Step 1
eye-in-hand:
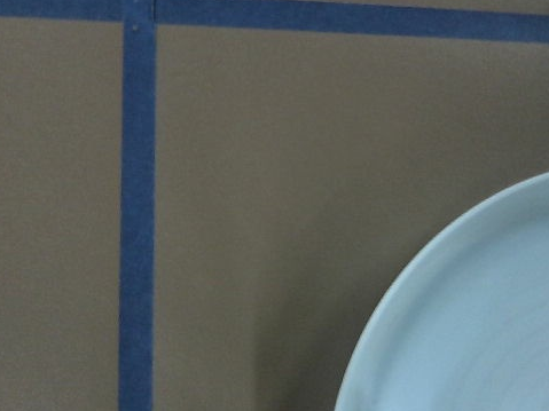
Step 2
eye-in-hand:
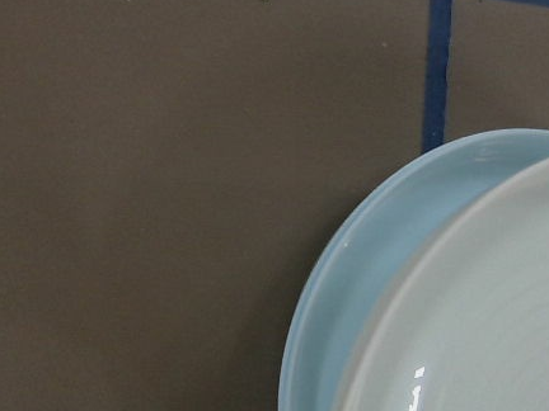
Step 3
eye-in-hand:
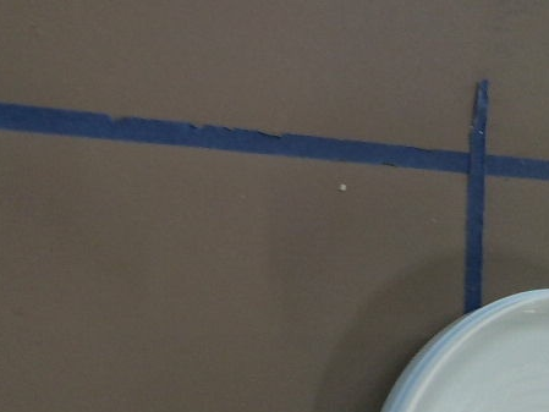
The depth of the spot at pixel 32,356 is 22.8 centimeters.
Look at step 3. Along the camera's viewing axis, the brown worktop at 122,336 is 23.9 centimeters out.
